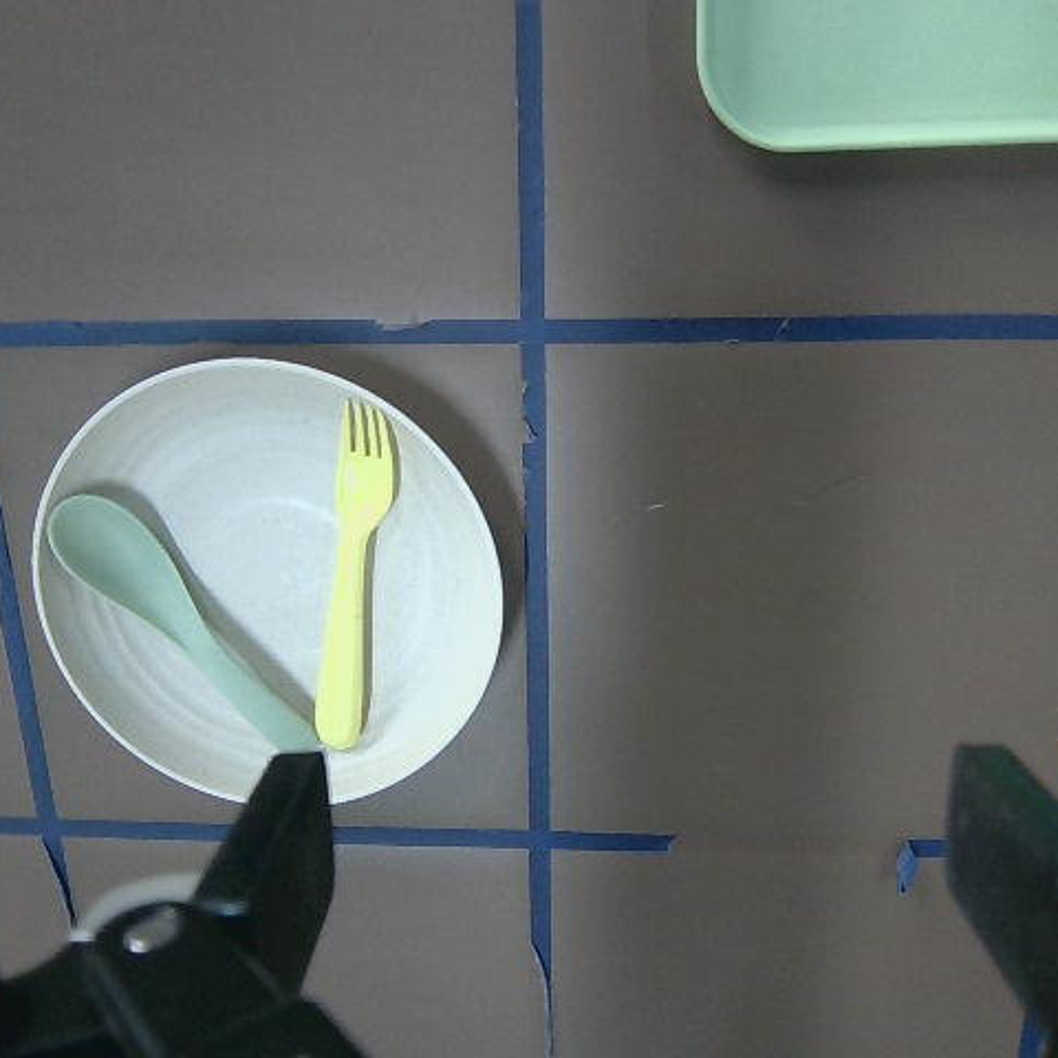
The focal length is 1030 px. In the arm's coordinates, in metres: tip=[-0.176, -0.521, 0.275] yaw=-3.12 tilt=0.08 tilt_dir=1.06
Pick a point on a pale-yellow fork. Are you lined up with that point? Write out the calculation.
Pale-yellow fork: at (351, 578)
Spot straight below the gripper: (631, 439)
Error right in the image ≈ -0.118 m
Error up in the image ≈ -0.056 m
Image right, in the arm's axes = (cos(yaw), sin(yaw)) = (cos(-3.12), sin(-3.12)) = (-1.000, -0.022)
Image up, in the arm's axes = (-sin(yaw), cos(yaw)) = (0.022, -1.000)
Move = error right × image right + error up × image up = -0.118 × (-1.000, -0.022) + (-0.056) × (0.022, -1.000) = (0.117, 0.059) m
New position = tip + move = (-0.176, -0.521) + (0.117, 0.059) = (-0.059, -0.462) m
Length of the move = √(0.117² + 0.059²) = 0.131 m
Lined up (within 0.02 m)? 0.131 ≥ 0.02, so no
